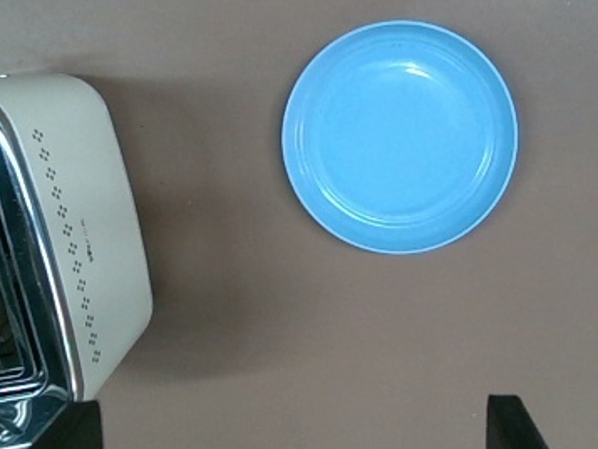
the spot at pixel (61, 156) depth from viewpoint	46.1 cm.
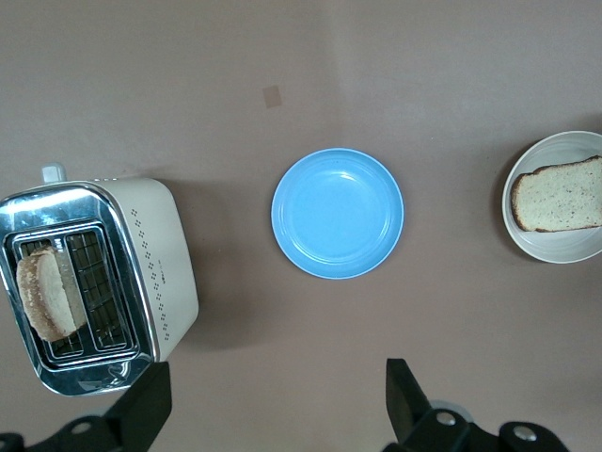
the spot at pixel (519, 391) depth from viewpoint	62.1 cm.
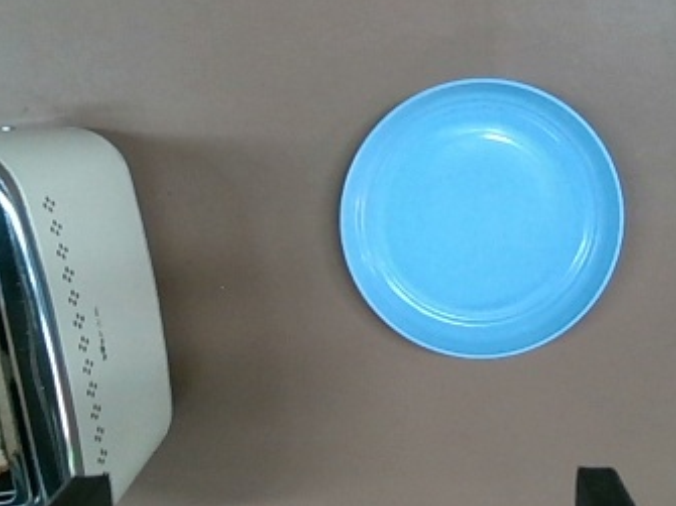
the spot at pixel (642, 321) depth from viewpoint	57.2 cm.
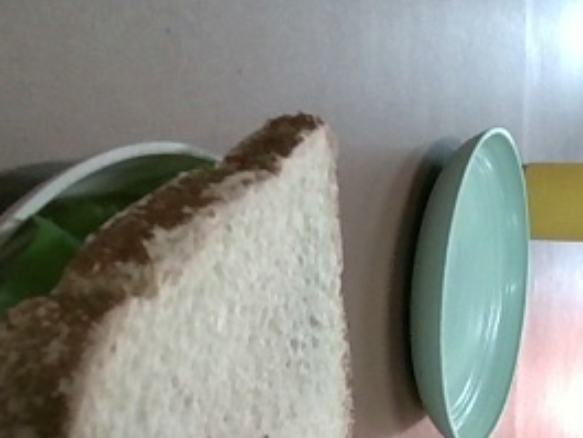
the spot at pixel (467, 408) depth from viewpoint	56.0 cm.
